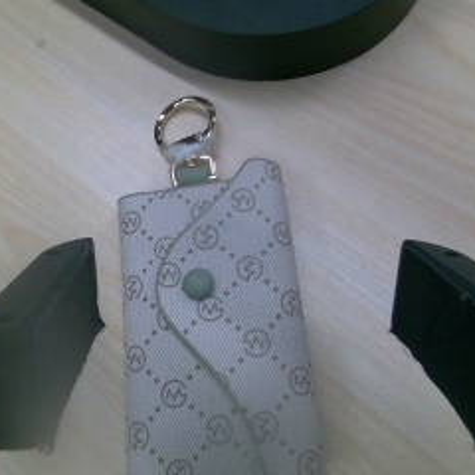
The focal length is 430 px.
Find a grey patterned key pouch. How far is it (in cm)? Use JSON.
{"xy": [220, 394], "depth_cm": 13.6}
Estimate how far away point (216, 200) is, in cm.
15.0
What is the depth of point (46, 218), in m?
0.188
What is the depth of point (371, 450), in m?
0.147
